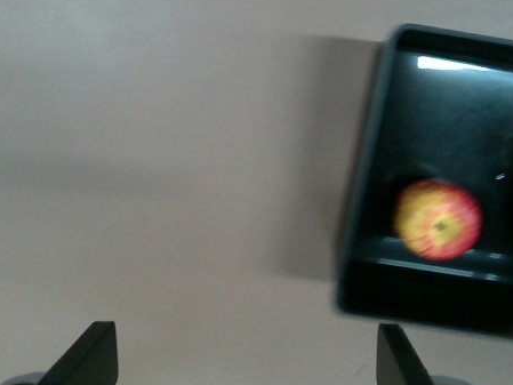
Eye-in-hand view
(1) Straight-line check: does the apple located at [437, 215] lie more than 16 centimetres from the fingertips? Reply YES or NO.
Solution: YES
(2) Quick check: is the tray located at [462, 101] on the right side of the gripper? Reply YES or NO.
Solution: YES
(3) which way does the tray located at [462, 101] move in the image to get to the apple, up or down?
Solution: down
